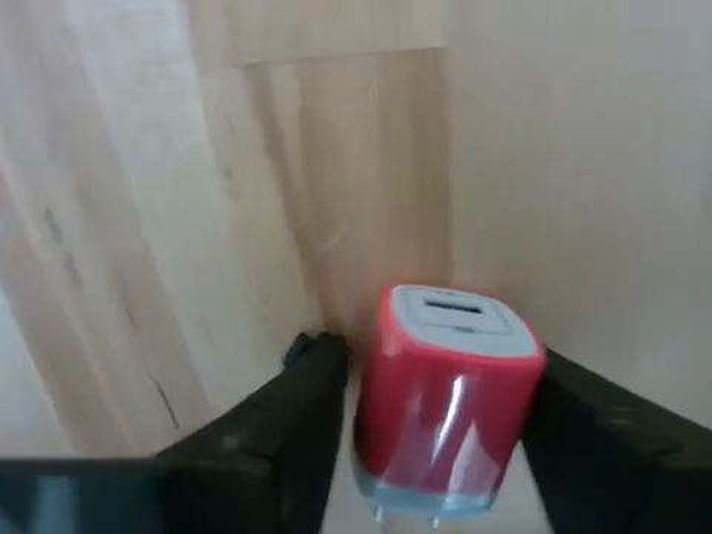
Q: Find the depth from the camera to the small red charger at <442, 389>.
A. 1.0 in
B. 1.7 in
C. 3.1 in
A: C.
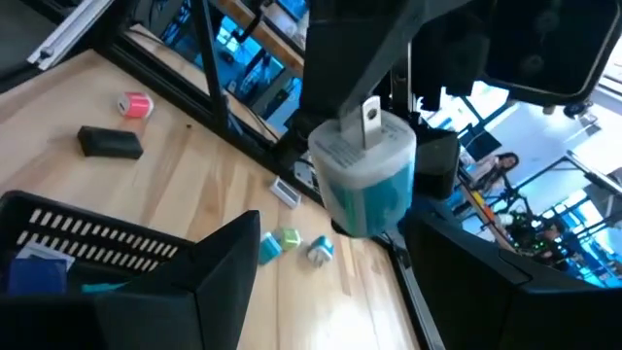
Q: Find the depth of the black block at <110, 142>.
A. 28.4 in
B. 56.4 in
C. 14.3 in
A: C.
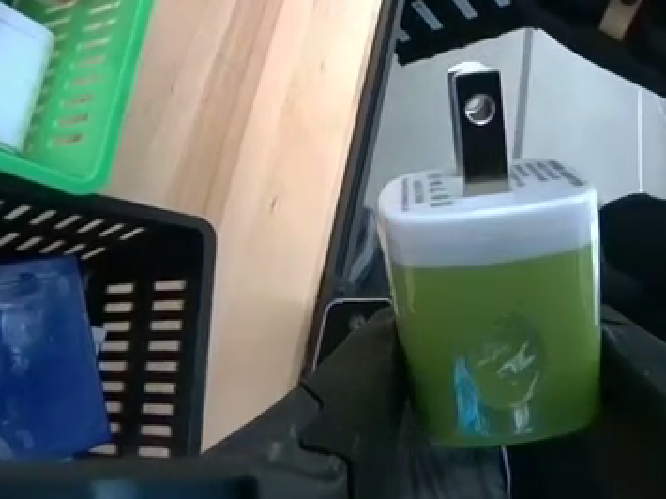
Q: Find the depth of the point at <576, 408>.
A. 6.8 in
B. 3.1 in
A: B.
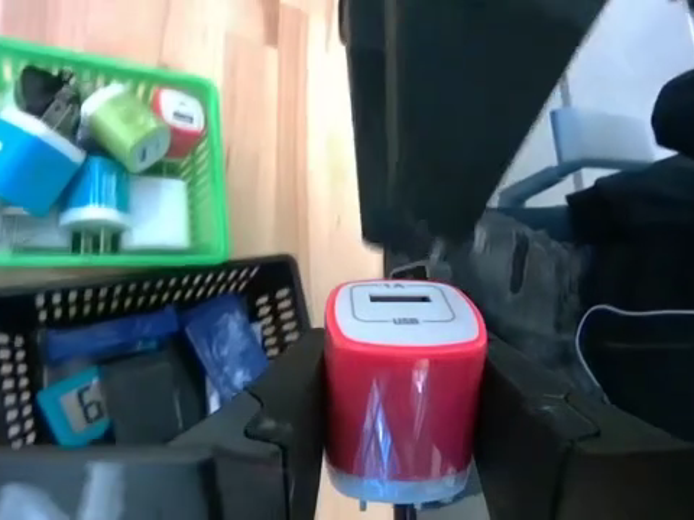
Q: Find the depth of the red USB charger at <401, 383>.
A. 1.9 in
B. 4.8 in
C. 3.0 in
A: C.
